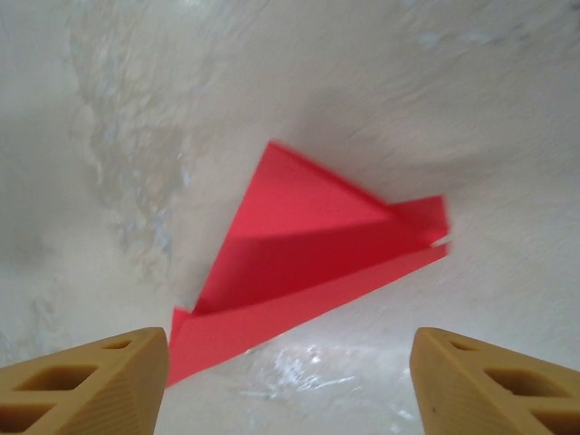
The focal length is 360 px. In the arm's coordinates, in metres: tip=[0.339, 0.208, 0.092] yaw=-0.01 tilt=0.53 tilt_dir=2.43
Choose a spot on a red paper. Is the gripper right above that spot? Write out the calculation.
Red paper: at (313, 242)
Spot straight below the gripper: (360, 268)
Error right in the picture ≈ -0.023 m
Error up in the picture ≈ 0.010 m
Picture right, in the arm's axes = (cos(yaw), sin(yaw)) = (cos(-0.01), sin(-0.01)) = (1.000, -0.010)
Picture up, in the arm's axes = (-sin(yaw), cos(yaw)) = (0.010, 1.000)
Move = error right · picture right + error up · picture up = -0.023 · (1.000, -0.010) + 0.010 · (0.010, 1.000) = (-0.023, 0.010) m
New position = tip + move = (0.339, 0.208) + (-0.023, 0.010) = (0.316, 0.218) m
Distance to move = √((-0.023)² + 0.010²) = 0.025 m
Lined up (within 0.02 m)? 0.025 ≥ 0.02, so no
